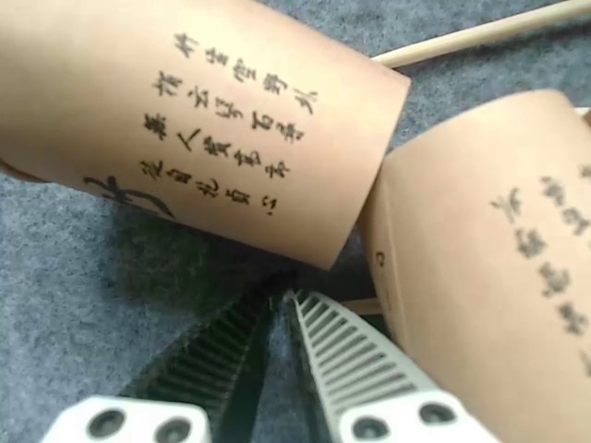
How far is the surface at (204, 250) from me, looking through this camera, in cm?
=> 14.2cm
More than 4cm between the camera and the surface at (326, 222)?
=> Yes
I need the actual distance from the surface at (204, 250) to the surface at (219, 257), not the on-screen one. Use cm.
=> 0.6cm
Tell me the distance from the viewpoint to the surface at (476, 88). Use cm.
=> 13.4cm
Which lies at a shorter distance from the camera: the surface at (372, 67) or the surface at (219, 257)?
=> The surface at (372, 67)
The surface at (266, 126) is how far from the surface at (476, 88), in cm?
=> 8.6cm
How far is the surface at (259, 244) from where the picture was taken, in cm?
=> 9.8cm
